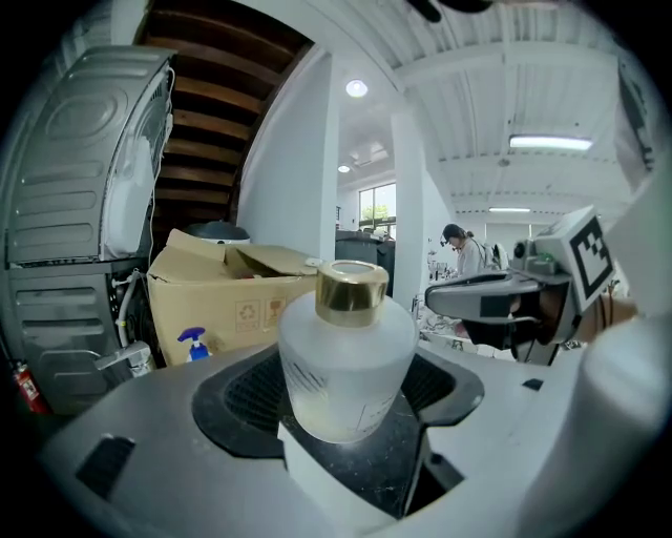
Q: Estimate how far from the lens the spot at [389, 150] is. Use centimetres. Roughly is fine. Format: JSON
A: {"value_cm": 363}
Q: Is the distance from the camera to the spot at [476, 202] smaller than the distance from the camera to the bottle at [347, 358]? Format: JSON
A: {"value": false}
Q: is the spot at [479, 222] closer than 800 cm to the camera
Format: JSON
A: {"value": true}
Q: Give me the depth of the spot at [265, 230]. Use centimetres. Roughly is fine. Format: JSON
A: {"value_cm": 116}
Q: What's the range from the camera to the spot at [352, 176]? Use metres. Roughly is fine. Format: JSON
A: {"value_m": 5.21}
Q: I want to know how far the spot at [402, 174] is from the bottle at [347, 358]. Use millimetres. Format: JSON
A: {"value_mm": 1572}
